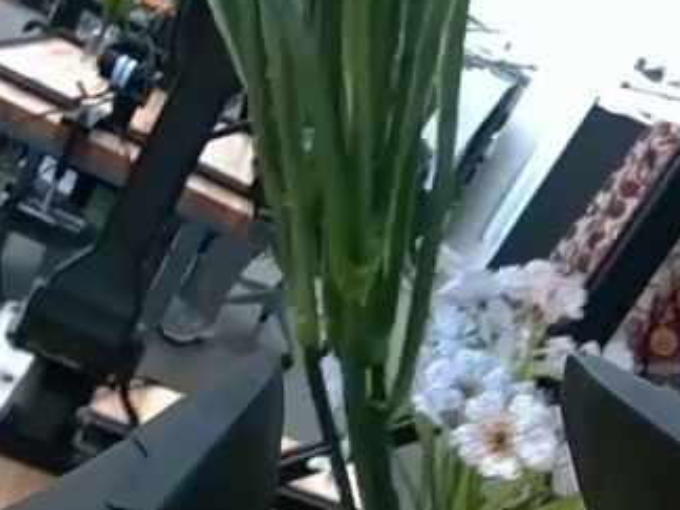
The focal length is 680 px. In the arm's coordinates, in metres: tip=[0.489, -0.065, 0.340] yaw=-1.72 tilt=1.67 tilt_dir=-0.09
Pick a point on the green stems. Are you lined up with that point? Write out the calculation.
Green stems: pixel (355, 202)
Going straight down, the gripper lands: below the image
Offset right in the image ≈ -0.025 m
Offset up in the image ≈ 0.008 m
Image right, in the arm's axes = (cos(yaw), sin(yaw)) = (cos(-1.72), sin(-1.72)) = (-0.149, -0.989)
Image up, in the arm's axes = (-sin(yaw), cos(yaw)) = (0.989, -0.149)
Move = offset right · image right + offset up · image up = -0.025 · (-0.149, -0.989) + 0.008 · (0.989, -0.149) = (0.012, 0.024) m
Goal = tip + move = (0.489, -0.065) + (0.012, 0.024) = (0.501, -0.041) m
Distance to move = √(0.012² + 0.024²) = 0.027 m
Lined up (within 0.02 m)? 0.027 ≥ 0.02, so no
